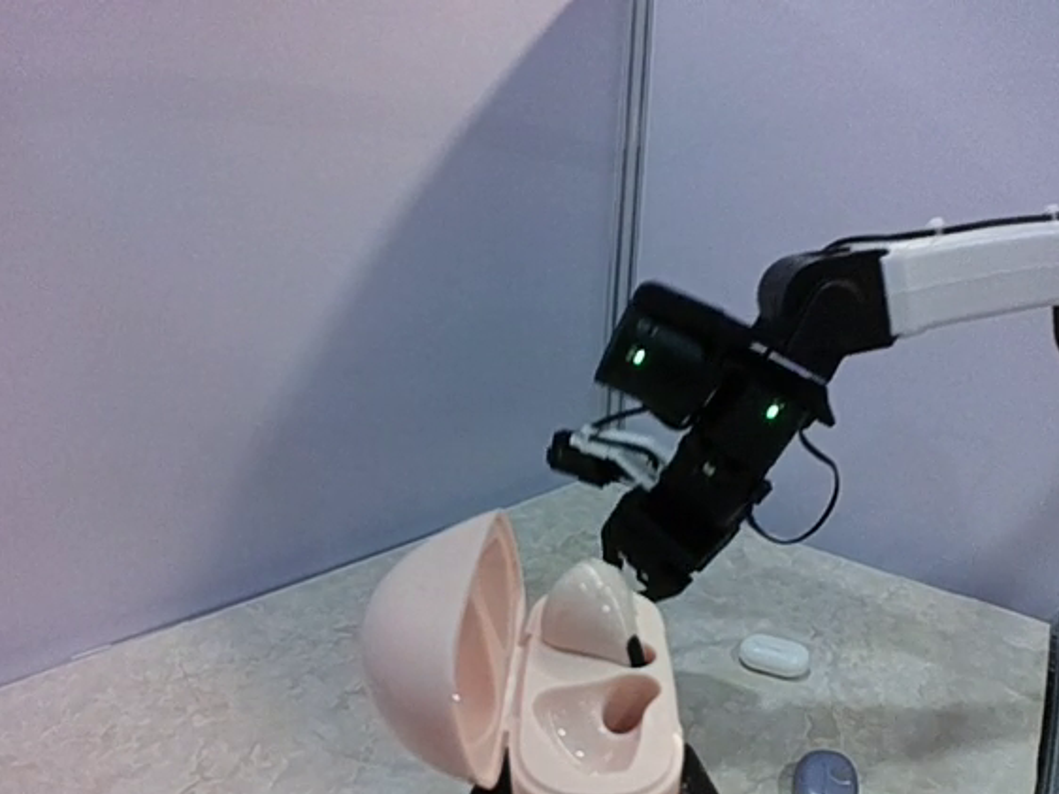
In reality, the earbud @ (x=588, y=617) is 1.3 cm wide.
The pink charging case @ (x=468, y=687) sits 6.7 cm from the camera.
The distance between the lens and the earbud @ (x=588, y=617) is 8.7 cm.
